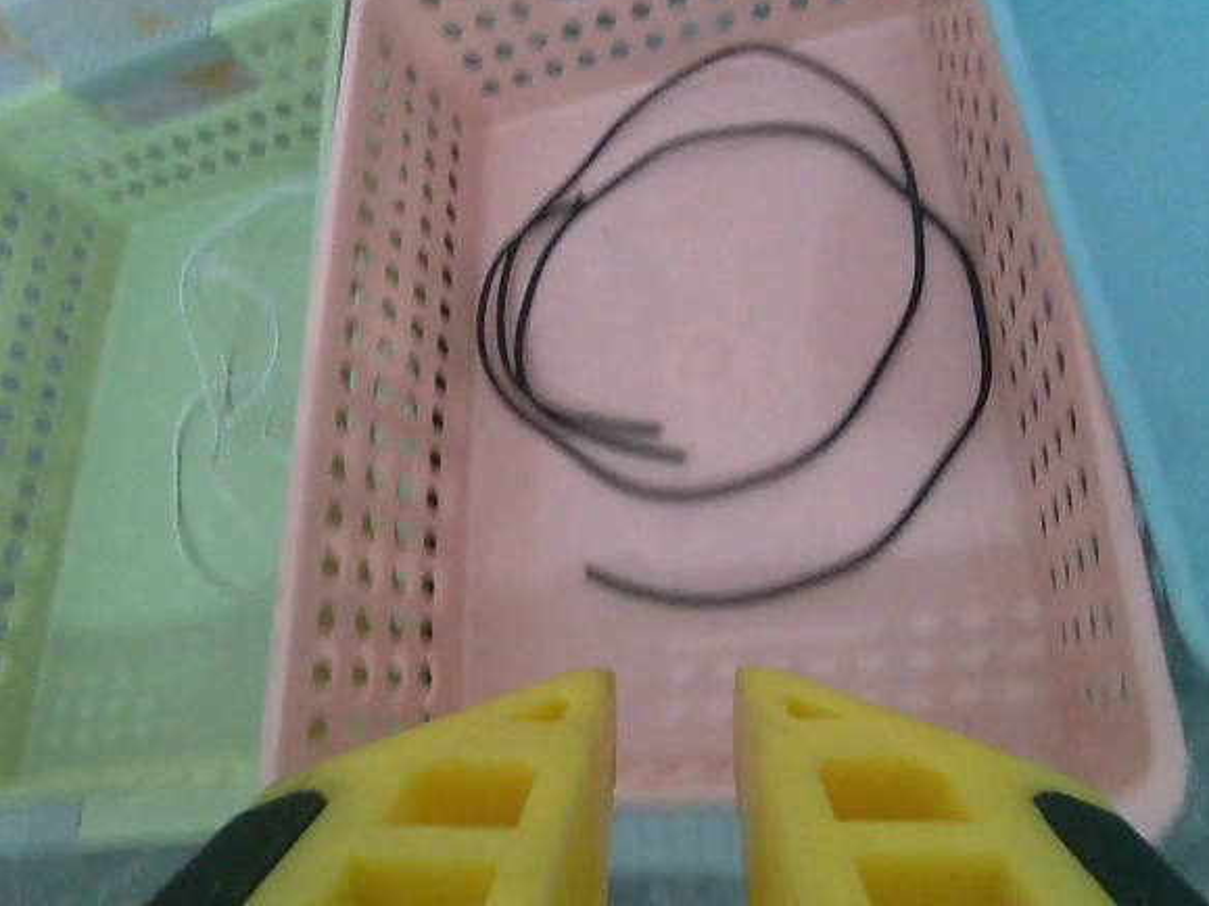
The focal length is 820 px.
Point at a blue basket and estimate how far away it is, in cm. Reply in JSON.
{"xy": [1178, 19], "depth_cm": 28.3}
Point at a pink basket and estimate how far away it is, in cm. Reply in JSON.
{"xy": [441, 541], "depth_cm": 28.7}
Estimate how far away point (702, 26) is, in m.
0.322
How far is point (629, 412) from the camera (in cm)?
29.8
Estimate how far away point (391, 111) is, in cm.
30.3
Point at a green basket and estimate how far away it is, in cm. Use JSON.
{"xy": [172, 153], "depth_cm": 38.1}
